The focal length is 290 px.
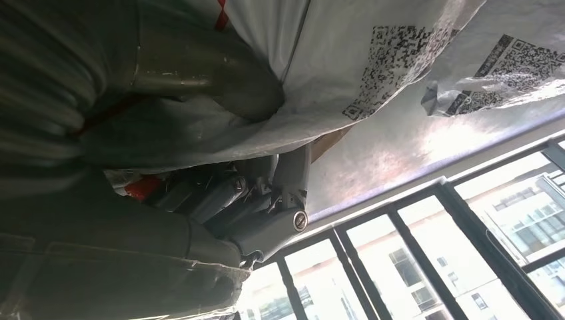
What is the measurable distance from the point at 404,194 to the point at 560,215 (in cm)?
131.2

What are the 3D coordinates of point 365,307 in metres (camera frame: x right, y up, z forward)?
(0.725, -1.241, 2.460)

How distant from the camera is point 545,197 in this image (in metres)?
2.64

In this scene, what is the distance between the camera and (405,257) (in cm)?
259.9

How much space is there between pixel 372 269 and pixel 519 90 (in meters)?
2.69

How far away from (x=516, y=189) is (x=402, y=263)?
1342mm

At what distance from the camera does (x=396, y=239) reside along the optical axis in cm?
268.6

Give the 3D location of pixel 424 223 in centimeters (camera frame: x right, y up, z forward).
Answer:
(136.0, -56.8, 270.9)

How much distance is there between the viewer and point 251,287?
2692 millimetres

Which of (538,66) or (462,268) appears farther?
(462,268)

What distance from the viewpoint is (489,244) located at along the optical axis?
2.48 m

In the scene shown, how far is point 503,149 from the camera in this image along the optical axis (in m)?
2.77

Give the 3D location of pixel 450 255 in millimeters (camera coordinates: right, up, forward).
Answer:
(1506, -821, 2540)

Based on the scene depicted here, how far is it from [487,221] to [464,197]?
272 mm

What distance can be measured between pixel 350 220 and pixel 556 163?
206.3cm

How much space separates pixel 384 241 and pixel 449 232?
1.947 ft

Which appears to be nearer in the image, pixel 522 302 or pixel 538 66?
pixel 538 66

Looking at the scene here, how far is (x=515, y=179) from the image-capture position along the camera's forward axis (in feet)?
9.07

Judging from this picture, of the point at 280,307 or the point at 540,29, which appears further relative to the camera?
the point at 280,307

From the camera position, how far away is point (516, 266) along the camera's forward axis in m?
2.36

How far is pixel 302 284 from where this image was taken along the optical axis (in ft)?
8.68
